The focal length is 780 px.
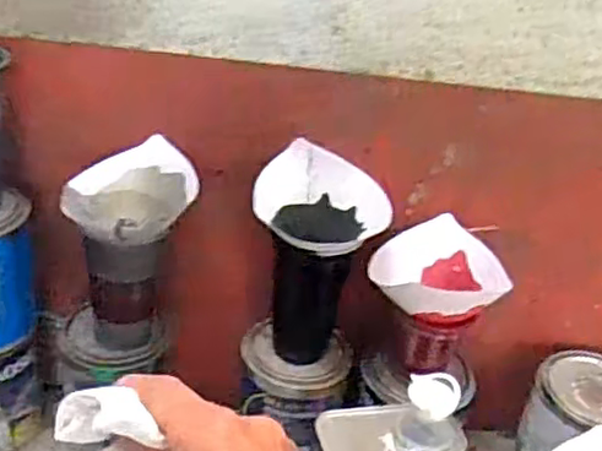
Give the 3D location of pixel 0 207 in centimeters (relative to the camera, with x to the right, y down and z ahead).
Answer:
(-26.0, -1.5, 67.0)

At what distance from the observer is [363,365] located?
0.741 metres

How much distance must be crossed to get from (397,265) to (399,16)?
0.227m

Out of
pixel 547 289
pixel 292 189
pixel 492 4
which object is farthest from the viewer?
pixel 547 289

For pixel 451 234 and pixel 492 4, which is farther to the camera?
pixel 451 234

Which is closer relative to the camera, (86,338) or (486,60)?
(486,60)

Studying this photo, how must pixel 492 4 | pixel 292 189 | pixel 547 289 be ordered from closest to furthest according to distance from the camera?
1. pixel 492 4
2. pixel 292 189
3. pixel 547 289

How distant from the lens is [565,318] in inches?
30.78

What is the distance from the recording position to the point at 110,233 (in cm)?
63.6

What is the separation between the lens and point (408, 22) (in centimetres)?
64.4

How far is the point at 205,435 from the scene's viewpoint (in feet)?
1.026

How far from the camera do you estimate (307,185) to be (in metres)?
0.709

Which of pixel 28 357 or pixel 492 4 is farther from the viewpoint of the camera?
pixel 28 357

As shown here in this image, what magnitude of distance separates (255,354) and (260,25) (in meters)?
0.304

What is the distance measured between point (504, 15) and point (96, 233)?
375 millimetres

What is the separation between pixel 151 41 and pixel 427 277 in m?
0.324

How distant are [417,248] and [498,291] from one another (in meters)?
0.091

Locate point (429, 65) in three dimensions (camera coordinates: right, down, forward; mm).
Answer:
(108, -135, 661)

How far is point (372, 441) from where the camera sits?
0.608 metres

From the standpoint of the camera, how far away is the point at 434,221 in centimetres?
73.3

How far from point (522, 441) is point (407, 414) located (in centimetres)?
22.7

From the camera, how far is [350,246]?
0.678m

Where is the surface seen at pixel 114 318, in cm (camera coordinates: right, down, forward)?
(-17.3, 8.6, 72.1)
